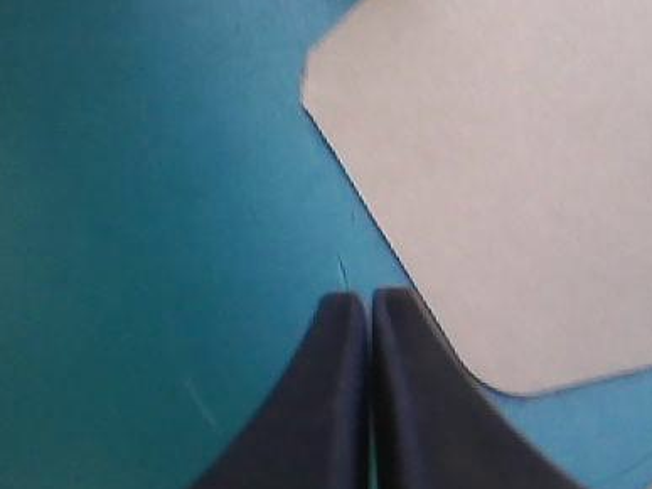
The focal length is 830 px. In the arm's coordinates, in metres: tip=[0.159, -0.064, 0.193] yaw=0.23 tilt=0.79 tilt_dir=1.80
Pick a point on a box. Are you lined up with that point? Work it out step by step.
Box: at (617, 108)
Going straight down, the gripper lands at: (365, 431)
Gap right in the picture ≈ 0.083 m
Gap up in the picture ≈ 0.094 m
Picture right, in the arm's axes = (cos(yaw), sin(yaw)) = (cos(0.23), sin(0.23)) = (0.974, 0.228)
Picture up, in the arm's axes = (-sin(yaw), cos(yaw)) = (-0.228, 0.974)
Move = gap right × picture right + gap up × picture up = 0.083 × (0.974, 0.228) + 0.094 × (-0.228, 0.974) = (0.059, 0.110) m
Goal = tip + move = (0.159, -0.064) + (0.059, 0.110) = (0.218, 0.046) m
Length of the move = √(0.059² + 0.110²) = 0.125 m
Lined up (within 0.02 m)? 0.125 ≥ 0.02, so no
